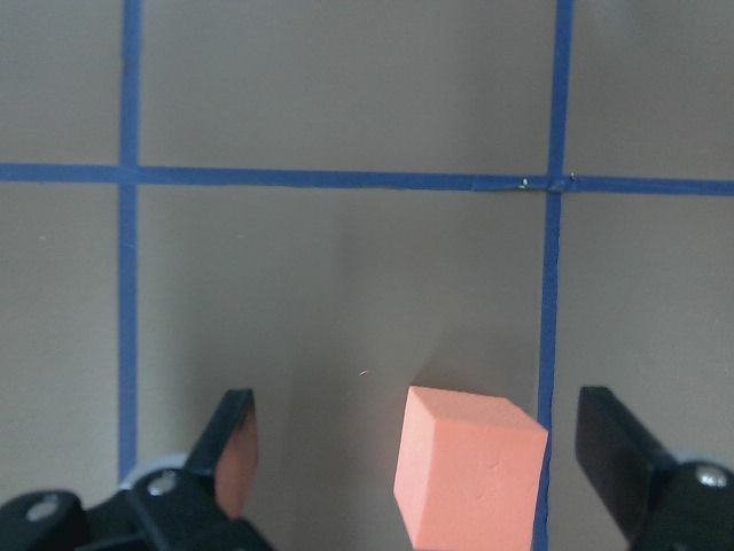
[request] What is the full left/right, up/down, forward/back move of the jaws toward the orange block at (470, 459)? Measure in cm.
[reply] 3.3 cm right, 7.3 cm down and 9.3 cm forward
